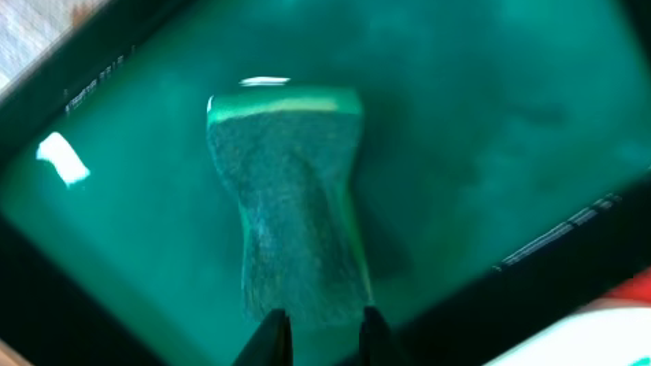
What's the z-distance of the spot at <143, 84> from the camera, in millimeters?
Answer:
176 millimeters
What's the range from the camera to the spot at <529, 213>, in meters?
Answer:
0.198 meters
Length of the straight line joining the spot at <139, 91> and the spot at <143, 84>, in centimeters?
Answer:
0.3 centimeters
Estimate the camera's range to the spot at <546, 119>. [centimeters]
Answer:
18.4 centimeters
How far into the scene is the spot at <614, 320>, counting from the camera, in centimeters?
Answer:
21.6 centimeters
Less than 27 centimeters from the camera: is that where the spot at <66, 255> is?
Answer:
yep
